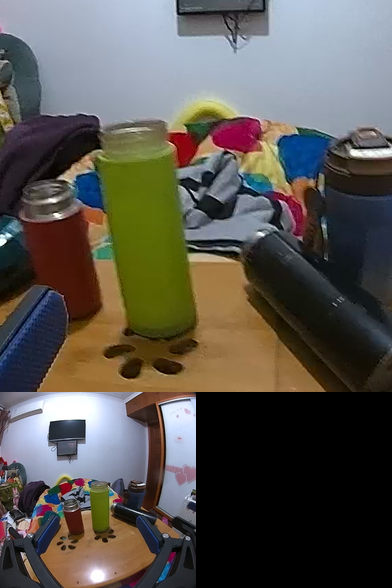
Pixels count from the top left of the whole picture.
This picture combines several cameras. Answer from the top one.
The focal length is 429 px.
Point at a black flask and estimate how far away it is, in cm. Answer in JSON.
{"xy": [335, 316], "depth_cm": 28.6}
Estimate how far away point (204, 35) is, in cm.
192.4
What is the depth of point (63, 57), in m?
1.997
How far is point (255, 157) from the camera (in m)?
1.057
